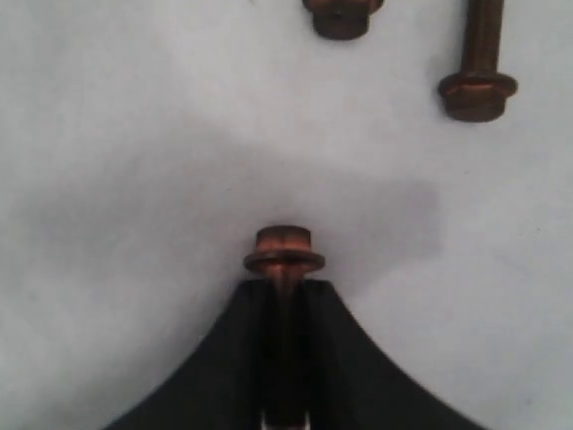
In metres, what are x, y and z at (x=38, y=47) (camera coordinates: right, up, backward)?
(-0.052, 0.035, -0.101)

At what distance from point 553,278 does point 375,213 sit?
66 millimetres

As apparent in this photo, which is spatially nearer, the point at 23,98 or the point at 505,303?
the point at 23,98

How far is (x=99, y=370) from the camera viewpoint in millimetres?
112

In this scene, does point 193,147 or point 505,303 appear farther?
point 505,303

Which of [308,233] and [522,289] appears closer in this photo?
[308,233]

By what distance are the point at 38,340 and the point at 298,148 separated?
7.3 centimetres

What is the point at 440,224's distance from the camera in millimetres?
139

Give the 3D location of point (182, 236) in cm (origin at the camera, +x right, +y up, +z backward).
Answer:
(-2.4, -0.5, -11.5)

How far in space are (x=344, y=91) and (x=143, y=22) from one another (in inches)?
2.02

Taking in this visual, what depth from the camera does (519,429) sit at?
0.156 meters

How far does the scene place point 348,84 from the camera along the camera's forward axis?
4.93 inches

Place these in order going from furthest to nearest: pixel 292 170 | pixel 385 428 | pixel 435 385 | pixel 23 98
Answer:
1. pixel 435 385
2. pixel 292 170
3. pixel 23 98
4. pixel 385 428

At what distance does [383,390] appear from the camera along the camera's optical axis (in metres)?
0.074

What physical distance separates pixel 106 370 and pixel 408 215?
0.084 metres

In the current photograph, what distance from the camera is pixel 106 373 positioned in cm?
11.3

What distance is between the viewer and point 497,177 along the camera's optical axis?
0.472 feet

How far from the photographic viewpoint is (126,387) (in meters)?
0.114

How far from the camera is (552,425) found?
0.526 feet

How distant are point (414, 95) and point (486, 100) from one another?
1.8cm

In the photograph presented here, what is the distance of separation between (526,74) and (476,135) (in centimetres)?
2.5

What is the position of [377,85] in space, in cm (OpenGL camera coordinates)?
(2.4, 3.4, -12.8)

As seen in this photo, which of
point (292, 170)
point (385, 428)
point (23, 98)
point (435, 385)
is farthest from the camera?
point (435, 385)
